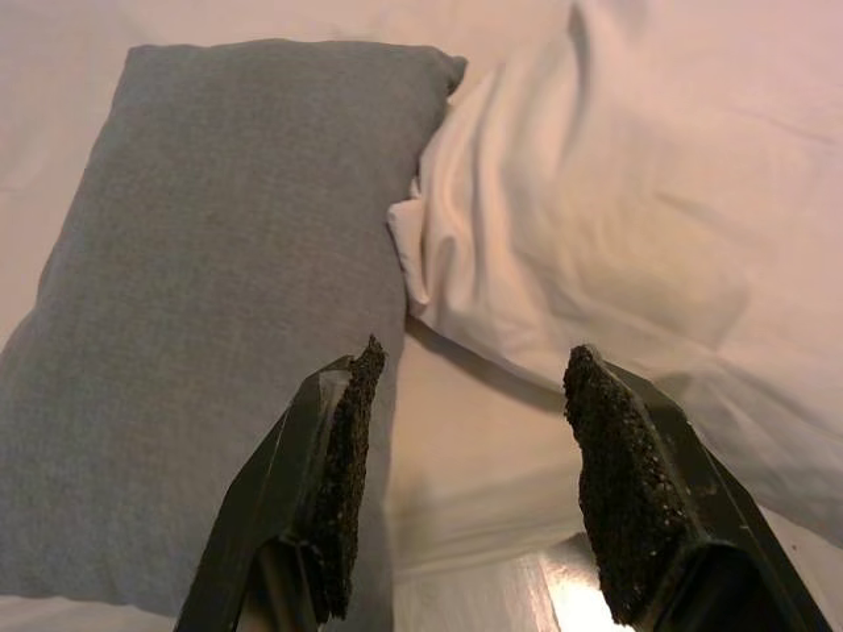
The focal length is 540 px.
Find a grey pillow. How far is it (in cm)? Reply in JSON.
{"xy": [212, 263], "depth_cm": 26.4}
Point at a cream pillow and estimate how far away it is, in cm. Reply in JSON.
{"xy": [632, 224], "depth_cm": 25.8}
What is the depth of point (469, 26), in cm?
51.2
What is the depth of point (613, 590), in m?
0.08
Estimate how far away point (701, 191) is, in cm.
24.8
